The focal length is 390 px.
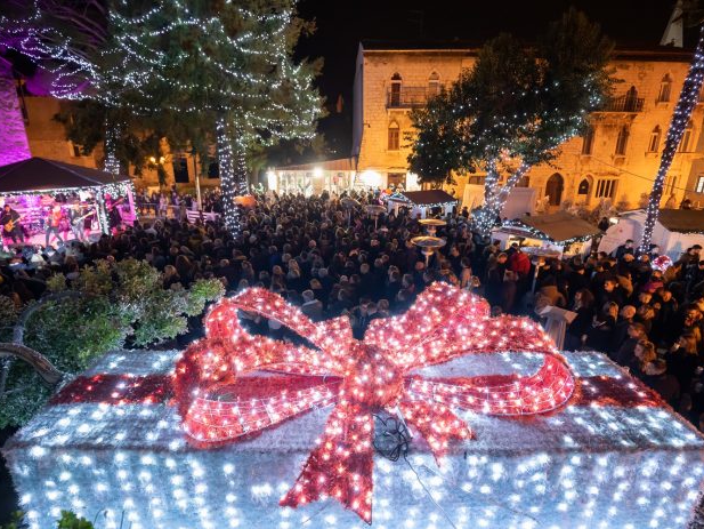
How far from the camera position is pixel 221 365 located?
247cm

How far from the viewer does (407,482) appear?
8.25 feet

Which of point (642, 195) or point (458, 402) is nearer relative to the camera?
point (458, 402)

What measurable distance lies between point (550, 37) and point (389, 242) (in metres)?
11.7

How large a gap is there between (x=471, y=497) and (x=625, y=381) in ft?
5.23

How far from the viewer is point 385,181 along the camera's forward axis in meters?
26.3

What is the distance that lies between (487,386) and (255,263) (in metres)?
7.25

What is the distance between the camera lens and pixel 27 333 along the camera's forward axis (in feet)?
11.1

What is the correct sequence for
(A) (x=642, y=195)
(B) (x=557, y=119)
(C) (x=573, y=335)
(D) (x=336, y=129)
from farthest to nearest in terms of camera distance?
(D) (x=336, y=129) → (A) (x=642, y=195) → (B) (x=557, y=119) → (C) (x=573, y=335)

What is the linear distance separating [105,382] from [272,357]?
4.39 feet

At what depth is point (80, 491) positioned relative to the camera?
8.31ft

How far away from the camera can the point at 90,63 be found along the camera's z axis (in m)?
16.4

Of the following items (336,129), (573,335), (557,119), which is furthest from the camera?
(336,129)

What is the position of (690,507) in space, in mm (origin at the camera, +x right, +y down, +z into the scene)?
(2279, 1635, 2684)

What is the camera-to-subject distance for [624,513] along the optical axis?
8.89ft

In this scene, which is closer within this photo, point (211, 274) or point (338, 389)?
point (338, 389)

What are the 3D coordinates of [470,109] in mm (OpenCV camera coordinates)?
(4974, -6519, 16614)

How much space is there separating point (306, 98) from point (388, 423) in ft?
52.7

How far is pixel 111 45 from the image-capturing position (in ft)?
51.4

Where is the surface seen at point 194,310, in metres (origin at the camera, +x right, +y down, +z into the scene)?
(-1.76, 0.51, 4.38)

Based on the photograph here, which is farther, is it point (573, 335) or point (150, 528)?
point (573, 335)

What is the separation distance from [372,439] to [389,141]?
25.0m

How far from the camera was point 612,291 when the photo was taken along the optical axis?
777 cm
